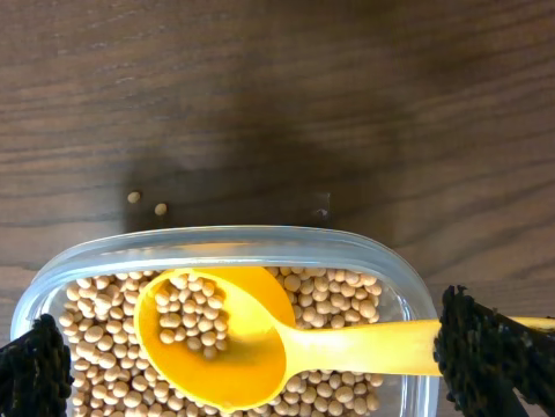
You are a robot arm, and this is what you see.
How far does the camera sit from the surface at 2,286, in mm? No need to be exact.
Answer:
205 mm
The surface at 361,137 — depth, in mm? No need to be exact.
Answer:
194 mm
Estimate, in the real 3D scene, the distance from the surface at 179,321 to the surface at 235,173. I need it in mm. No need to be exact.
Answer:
78 mm
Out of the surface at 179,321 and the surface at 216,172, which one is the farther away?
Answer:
The surface at 216,172
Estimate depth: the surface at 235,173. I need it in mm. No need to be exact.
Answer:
195 mm
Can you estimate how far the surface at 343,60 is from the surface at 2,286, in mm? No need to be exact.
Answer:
228 mm
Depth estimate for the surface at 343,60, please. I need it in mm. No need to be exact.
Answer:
184 mm
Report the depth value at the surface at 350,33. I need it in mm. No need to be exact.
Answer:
181 mm
